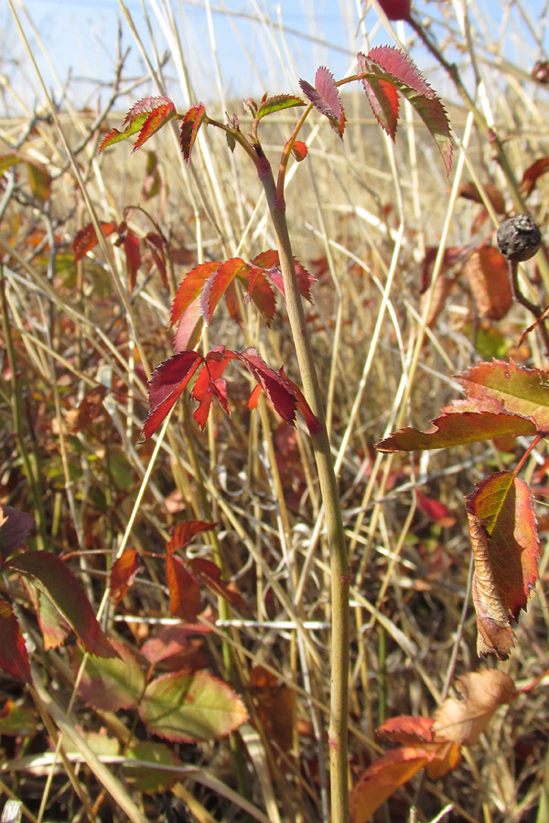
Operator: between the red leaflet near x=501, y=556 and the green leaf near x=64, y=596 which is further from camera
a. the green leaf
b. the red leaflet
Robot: a
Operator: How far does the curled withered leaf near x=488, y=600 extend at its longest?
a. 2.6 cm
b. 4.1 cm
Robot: a
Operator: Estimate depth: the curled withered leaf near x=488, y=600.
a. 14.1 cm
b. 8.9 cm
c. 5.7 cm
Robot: a
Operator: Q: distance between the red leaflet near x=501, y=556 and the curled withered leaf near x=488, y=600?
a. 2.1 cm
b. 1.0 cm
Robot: b
